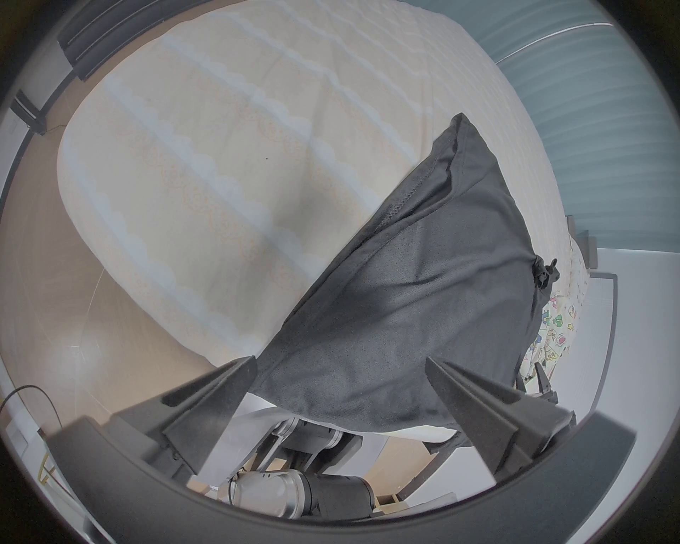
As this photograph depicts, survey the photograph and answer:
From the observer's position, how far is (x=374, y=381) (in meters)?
0.149

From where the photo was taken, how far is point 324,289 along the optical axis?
131mm

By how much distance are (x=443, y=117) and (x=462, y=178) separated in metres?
0.098

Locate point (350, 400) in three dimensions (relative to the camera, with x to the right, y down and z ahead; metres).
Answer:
(0.010, 0.114, 0.143)

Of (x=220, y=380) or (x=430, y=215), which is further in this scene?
(x=430, y=215)

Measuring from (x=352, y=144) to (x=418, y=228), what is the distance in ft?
0.312

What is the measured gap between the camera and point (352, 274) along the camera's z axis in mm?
137

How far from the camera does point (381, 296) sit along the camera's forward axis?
0.472ft

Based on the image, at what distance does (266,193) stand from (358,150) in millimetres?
87

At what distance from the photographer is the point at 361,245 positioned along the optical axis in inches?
5.65

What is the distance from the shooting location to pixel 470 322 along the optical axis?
0.197m

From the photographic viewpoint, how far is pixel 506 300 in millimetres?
240

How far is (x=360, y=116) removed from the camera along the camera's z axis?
0.140 metres

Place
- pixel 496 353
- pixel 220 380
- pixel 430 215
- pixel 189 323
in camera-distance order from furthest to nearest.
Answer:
pixel 496 353 > pixel 430 215 > pixel 189 323 > pixel 220 380

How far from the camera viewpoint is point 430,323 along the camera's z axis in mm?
167

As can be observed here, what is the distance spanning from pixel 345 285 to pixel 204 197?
0.118 m

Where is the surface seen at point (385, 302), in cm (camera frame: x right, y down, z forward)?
(3.7, 2.5, 14.4)

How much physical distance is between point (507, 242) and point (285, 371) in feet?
1.152

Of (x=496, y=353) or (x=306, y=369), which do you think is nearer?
(x=306, y=369)

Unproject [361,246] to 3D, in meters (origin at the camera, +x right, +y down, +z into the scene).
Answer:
(0.017, -0.019, 0.139)

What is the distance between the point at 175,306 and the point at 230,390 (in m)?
0.083

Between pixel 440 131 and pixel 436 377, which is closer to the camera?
pixel 436 377

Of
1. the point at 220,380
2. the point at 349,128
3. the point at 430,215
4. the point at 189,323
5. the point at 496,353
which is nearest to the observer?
the point at 220,380
